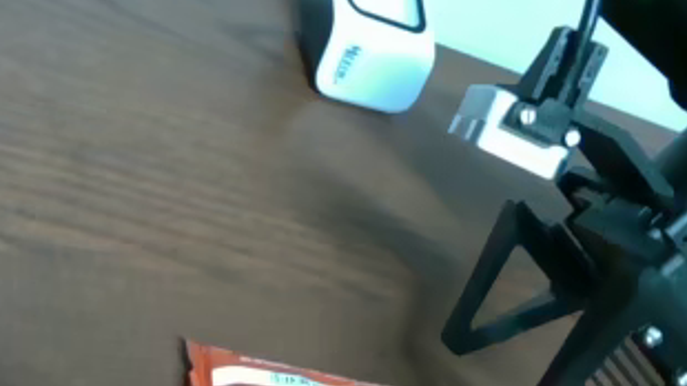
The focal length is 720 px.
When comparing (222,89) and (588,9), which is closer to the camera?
(588,9)

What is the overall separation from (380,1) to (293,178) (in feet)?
0.545

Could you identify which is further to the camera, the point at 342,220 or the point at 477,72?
the point at 477,72

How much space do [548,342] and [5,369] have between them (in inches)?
12.47

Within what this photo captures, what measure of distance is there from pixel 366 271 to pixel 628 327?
0.212 metres

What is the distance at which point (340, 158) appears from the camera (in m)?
0.496

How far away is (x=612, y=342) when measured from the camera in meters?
0.232

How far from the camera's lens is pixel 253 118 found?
0.483 metres

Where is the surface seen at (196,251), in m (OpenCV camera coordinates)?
(-0.075, 0.030, 0.376)

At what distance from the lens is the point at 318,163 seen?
1.571 feet

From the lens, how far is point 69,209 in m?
0.358

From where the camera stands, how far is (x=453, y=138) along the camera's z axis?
59.1 centimetres

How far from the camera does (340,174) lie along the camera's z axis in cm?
48.3

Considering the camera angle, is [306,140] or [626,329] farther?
[306,140]

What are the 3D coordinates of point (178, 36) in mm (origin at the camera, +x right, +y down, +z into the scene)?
(-113, -107, 510)

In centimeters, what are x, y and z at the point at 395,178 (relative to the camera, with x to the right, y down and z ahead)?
(3.8, -1.0, 50.8)

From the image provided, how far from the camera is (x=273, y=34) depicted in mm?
574

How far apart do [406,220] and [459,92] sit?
0.724 feet

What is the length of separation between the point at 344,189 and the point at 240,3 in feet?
0.674

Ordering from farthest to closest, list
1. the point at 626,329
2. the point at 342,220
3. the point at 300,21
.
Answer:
the point at 300,21 > the point at 342,220 > the point at 626,329

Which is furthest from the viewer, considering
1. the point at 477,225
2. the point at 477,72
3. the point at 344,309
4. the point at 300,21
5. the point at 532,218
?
the point at 477,72

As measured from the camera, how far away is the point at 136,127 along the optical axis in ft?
1.385

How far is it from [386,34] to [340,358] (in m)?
0.253
